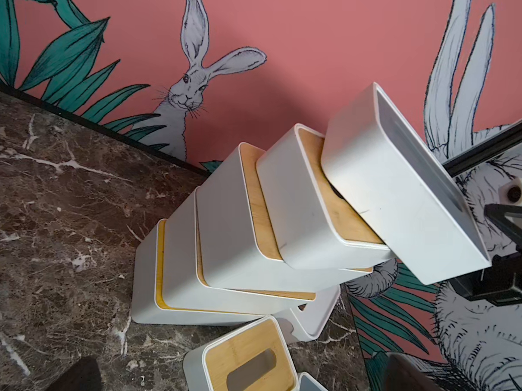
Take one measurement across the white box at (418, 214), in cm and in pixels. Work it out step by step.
Actual size ≈ 18.7 cm
Edge pixels: (338, 113), (465, 273)
Size in pixels = sqrt((465 - 338)^2 + (273 - 113)^2) = 204 px
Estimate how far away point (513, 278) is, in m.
0.32
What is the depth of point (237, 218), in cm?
28.6
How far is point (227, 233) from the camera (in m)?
0.29
